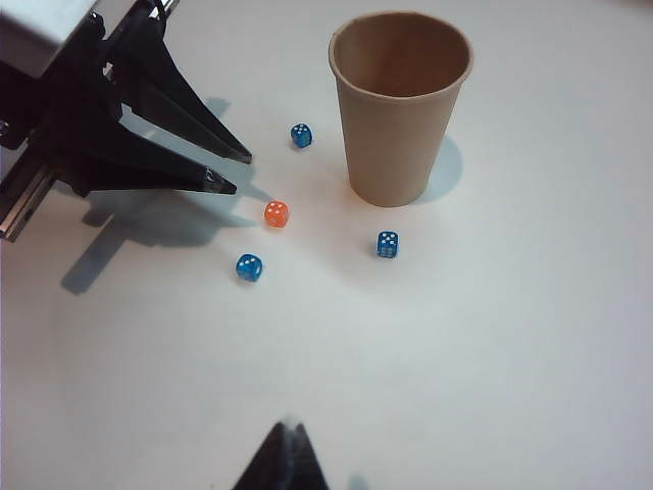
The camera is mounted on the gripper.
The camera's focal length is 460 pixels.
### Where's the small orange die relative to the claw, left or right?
left

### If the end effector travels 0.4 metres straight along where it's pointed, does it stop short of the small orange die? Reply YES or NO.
NO

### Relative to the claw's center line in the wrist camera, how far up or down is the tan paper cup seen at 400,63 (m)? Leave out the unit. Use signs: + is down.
-0.028

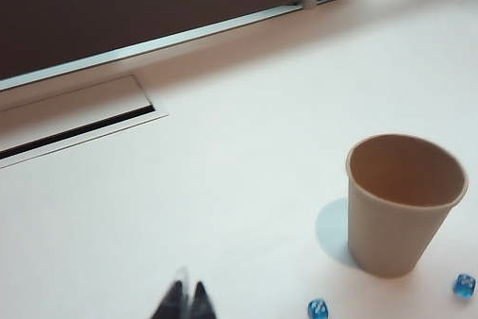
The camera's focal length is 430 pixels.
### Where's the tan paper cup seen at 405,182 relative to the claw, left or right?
right

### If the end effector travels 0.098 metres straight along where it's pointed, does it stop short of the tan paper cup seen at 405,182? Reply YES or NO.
YES

